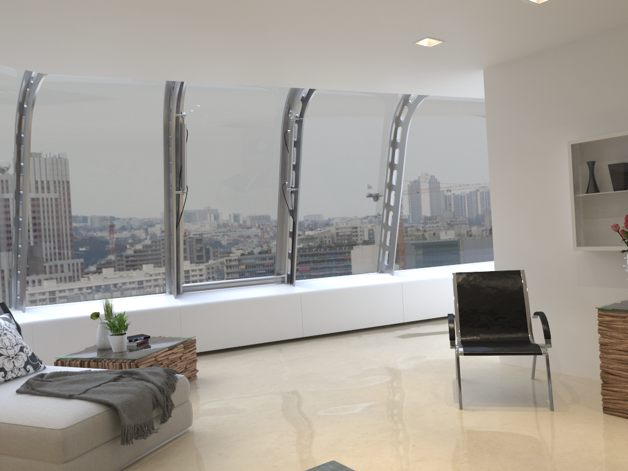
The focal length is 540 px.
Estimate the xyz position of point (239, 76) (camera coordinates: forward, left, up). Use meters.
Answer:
(5.10, 0.70, 1.49)

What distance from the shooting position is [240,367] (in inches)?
229

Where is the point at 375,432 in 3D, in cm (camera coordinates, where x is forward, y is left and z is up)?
(376, -42, -136)

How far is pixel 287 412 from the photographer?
427 cm

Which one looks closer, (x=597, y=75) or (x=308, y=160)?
(x=597, y=75)

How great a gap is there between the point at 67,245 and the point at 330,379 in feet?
11.1

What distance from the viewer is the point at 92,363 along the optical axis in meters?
4.73

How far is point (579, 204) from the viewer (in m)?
4.51

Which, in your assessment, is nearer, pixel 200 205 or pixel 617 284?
pixel 617 284

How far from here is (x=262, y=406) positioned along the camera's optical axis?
14.6ft

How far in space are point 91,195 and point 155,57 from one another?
7.67ft

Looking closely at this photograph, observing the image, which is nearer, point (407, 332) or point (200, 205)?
point (200, 205)

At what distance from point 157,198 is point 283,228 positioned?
1654mm

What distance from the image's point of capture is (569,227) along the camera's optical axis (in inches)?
187

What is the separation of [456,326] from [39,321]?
4.29m

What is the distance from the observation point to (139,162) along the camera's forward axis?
628 cm

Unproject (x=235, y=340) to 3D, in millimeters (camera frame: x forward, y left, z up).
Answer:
(6642, 955, -1284)

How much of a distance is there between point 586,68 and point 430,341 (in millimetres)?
3433

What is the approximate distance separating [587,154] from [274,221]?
12.8 ft

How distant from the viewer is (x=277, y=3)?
3.54 m

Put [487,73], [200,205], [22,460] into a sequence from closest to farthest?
[22,460] → [487,73] → [200,205]

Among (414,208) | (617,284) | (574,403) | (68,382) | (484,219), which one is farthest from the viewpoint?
(484,219)

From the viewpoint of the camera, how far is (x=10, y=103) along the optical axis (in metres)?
5.50
